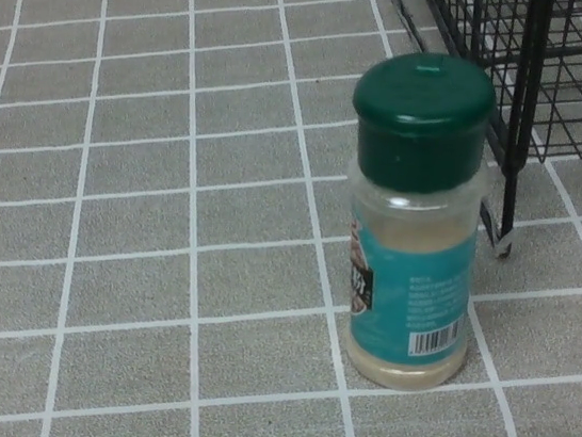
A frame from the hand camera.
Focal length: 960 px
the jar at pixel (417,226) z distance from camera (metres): 0.268
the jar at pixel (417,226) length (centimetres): 10.6
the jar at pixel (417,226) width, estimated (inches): 1.4
